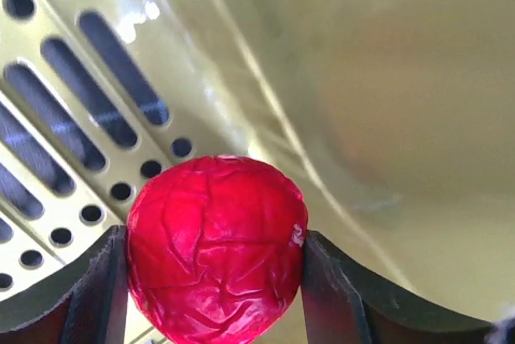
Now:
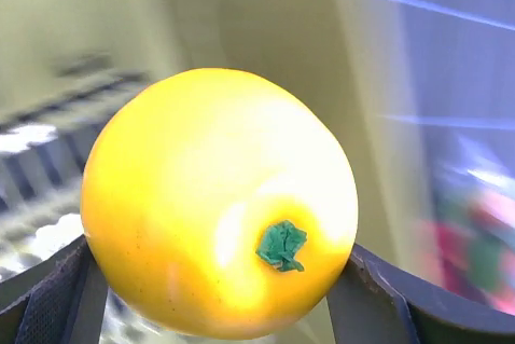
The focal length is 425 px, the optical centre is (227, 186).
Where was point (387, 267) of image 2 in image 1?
on the gripper
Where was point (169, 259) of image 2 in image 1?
moved
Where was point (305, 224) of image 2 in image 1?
moved
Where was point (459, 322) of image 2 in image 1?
on the gripper
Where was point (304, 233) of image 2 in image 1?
moved
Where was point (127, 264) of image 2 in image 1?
moved
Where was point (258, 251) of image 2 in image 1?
moved
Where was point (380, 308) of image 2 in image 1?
on the gripper
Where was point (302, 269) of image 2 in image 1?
moved
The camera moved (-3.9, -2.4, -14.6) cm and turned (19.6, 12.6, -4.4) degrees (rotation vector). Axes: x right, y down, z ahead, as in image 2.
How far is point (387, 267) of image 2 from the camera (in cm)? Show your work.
In image 1: it moves with the camera, so can't triangulate
Depth by eye ≈ 10.5 cm
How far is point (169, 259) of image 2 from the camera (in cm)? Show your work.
In image 1: it moved, so can't triangulate
Depth by eye ≈ 9.1 cm
